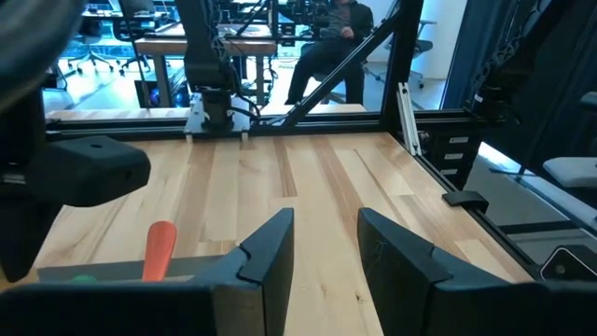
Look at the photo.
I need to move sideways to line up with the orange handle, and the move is 11 centimetres to the left.
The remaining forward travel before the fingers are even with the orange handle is 9 centimetres.
